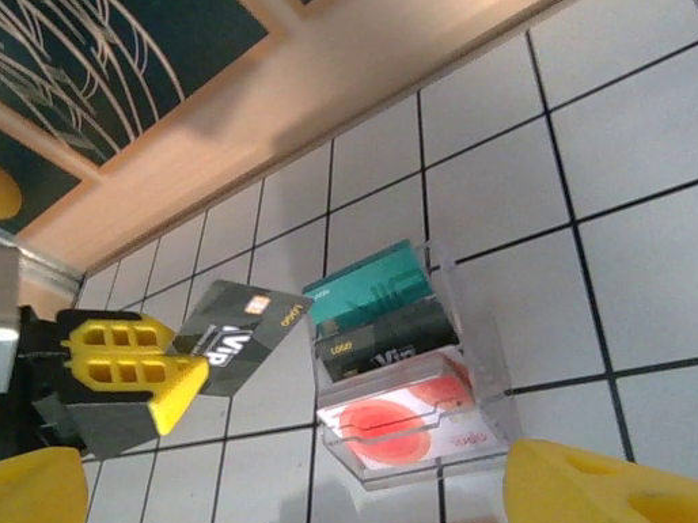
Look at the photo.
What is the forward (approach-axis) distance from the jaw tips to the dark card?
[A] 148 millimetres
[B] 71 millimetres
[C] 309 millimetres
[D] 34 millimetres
[A]

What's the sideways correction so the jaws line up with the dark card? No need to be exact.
left by 18 millimetres

